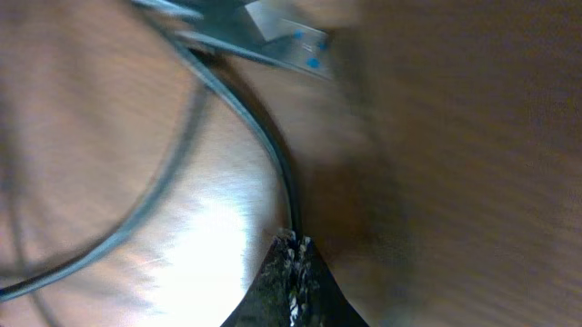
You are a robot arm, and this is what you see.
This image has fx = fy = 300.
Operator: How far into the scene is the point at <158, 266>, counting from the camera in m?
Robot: 0.106 metres
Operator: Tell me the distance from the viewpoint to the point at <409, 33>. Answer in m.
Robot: 0.090 metres
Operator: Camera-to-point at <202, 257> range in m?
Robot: 0.103 metres
